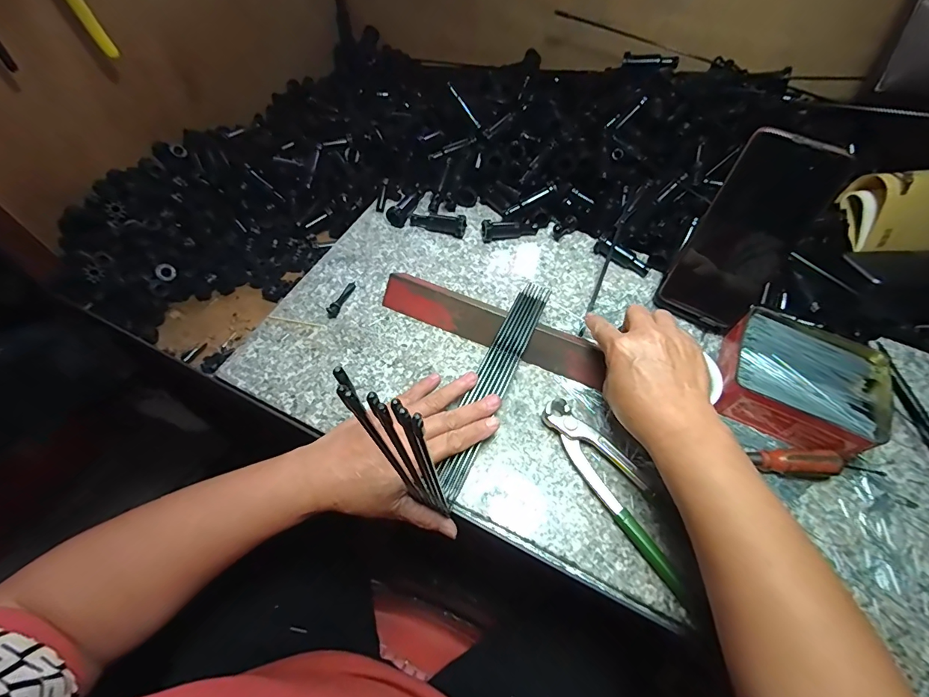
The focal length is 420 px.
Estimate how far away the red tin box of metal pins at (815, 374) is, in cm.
39.0
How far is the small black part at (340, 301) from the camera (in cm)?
45.1
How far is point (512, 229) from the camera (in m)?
0.496
